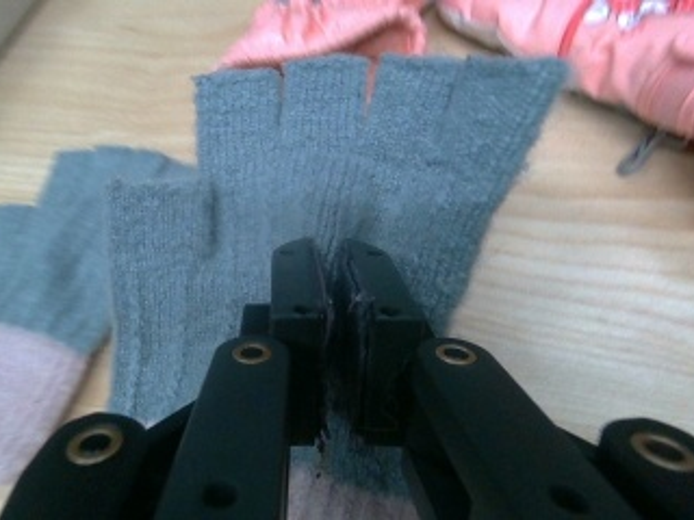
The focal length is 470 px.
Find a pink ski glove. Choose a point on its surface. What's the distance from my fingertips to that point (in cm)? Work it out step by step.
Where the fingertips would meet: at (316, 287), depth ≈ 11.2 cm
Pink ski glove: at (300, 27), depth ≈ 20.1 cm
Forward = object depth − fingertip depth = 20.1 − 11.2 = 8.9 cm
Right of the fingertips ≈ 0.0 cm
Down from the fingertips ≈ -10.6 cm
Total distance = √(forward² + right² + down²) = √(8.9² + 0.0² + (-10.6)²) = 13.8 cm
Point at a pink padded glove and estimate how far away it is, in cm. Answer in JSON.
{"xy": [649, 50], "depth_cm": 17.1}
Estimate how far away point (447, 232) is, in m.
0.111
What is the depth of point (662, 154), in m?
0.188
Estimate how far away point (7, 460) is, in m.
0.171
